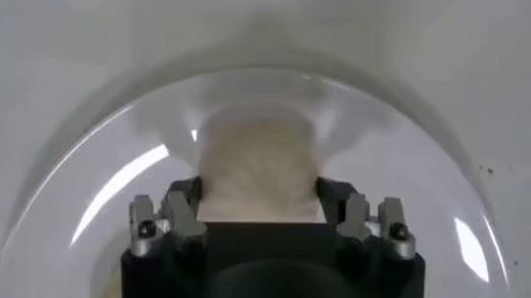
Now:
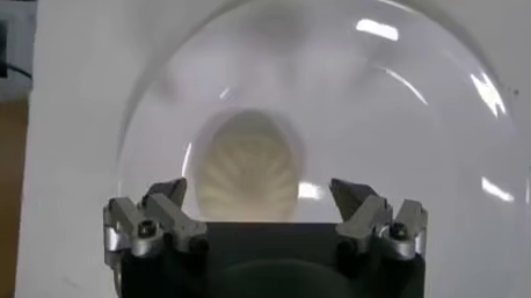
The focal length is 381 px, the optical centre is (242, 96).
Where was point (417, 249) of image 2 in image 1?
on the gripper
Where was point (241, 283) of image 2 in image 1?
on the gripper
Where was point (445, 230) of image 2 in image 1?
out of view
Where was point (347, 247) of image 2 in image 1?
on the gripper
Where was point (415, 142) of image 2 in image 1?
hidden
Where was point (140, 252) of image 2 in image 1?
on the gripper
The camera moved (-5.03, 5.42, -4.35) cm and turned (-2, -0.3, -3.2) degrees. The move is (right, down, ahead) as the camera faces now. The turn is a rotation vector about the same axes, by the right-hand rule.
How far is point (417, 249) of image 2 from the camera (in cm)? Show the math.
Same point in image 1: it moves with the camera, so can't triangulate
Depth ≈ 15.2 cm
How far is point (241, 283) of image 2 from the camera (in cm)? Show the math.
Same point in image 1: it moves with the camera, so can't triangulate
Depth ≈ 12.9 cm
